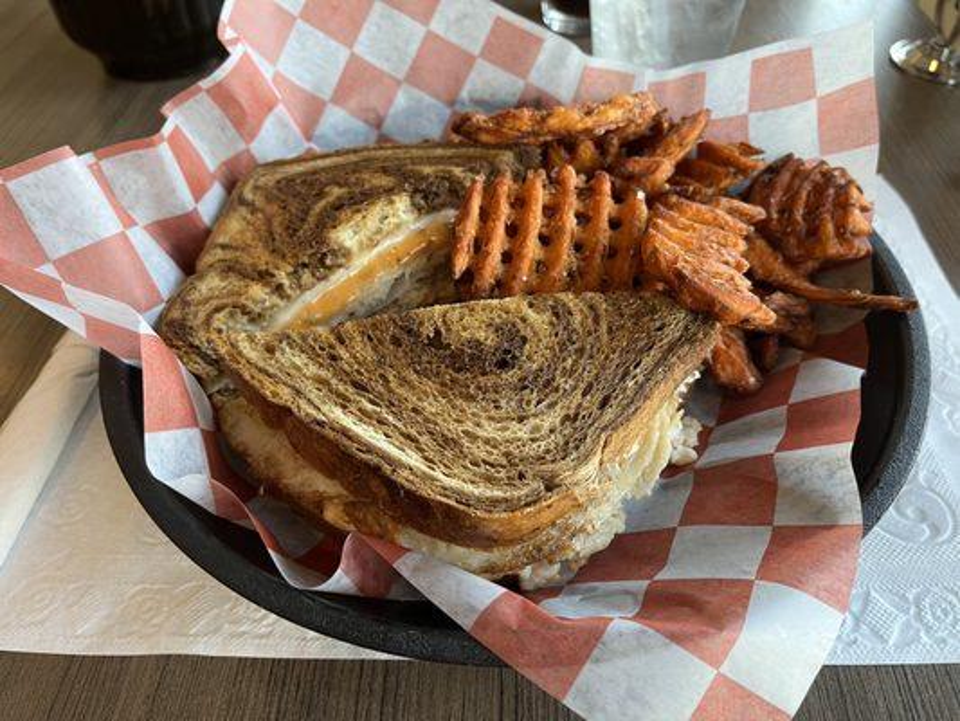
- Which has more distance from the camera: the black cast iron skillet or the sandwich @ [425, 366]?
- the sandwich
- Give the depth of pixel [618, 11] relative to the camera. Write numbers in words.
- fifty-four centimetres
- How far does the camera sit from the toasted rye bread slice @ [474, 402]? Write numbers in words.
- thirty-six centimetres
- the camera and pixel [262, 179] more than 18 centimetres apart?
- yes
